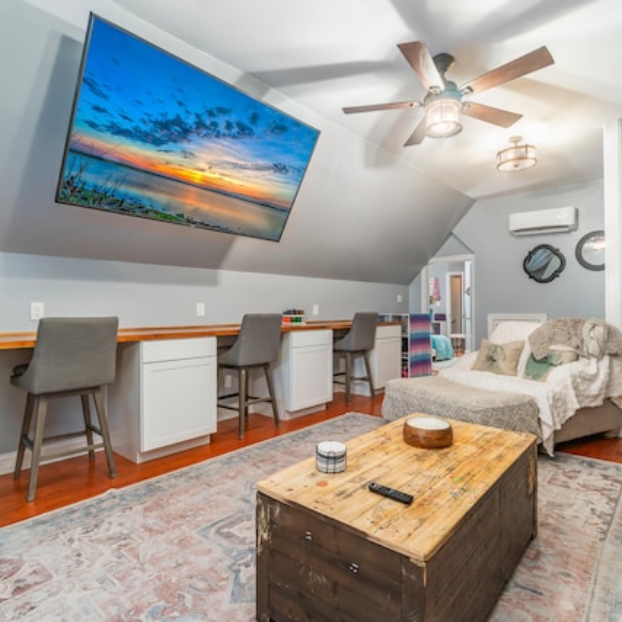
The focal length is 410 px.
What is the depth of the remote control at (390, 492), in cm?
126.1
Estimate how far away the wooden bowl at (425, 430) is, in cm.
170.3
